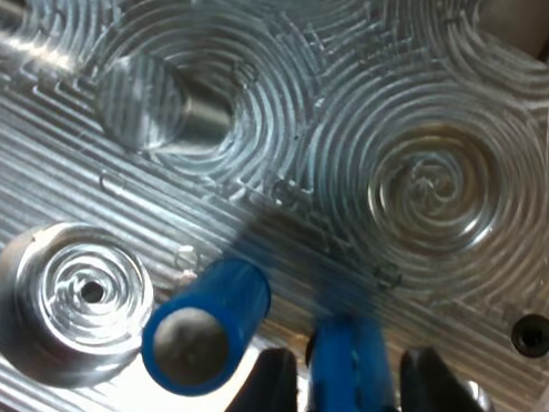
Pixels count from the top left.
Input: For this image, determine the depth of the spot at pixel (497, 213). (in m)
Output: 0.160 meters
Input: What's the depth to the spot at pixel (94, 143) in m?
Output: 0.167 meters
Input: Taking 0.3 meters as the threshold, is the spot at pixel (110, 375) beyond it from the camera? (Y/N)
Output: N
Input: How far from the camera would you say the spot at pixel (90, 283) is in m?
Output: 0.173 meters
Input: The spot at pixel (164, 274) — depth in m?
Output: 0.169 meters
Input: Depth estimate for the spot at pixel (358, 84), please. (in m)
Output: 0.160 meters
